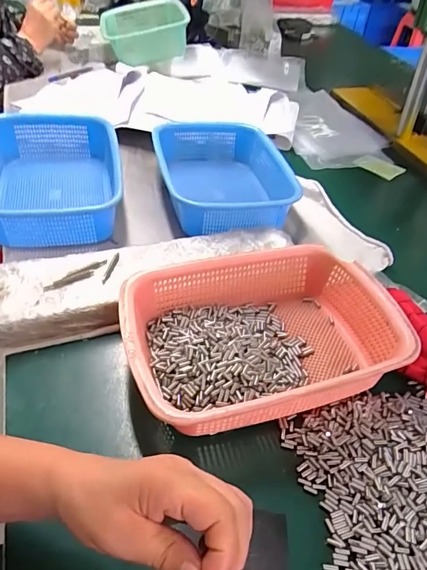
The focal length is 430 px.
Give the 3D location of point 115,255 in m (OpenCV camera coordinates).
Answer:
(-0.127, -0.035, 0.574)

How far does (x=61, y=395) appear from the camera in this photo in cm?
44.3

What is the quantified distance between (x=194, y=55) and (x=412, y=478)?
124.7 cm

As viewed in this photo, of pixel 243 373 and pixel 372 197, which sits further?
pixel 372 197

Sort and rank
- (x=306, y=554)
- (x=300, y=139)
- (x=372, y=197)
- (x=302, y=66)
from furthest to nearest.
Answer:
(x=302, y=66) → (x=300, y=139) → (x=372, y=197) → (x=306, y=554)

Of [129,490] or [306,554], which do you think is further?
[306,554]

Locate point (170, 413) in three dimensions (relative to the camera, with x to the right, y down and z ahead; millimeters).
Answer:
(-37, 113, 360)

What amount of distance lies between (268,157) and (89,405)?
1.977ft

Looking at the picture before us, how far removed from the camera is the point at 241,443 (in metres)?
0.421

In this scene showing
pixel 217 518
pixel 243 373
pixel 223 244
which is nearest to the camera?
pixel 217 518

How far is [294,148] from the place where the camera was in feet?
3.116

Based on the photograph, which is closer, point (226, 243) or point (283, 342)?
point (283, 342)

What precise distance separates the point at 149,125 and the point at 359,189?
44.4 centimetres

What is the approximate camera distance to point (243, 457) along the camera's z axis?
1.345ft

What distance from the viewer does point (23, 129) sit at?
77.2cm

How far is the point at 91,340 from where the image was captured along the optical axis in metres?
0.508

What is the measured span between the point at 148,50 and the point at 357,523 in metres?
1.146

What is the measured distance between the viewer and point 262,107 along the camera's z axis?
1.105 metres

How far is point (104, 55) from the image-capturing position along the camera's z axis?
4.002ft

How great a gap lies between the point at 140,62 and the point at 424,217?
0.802 m

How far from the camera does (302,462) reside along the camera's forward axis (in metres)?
0.403

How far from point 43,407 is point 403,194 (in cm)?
75.6

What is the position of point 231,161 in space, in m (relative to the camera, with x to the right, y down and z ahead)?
(0.036, -0.232, 0.873)
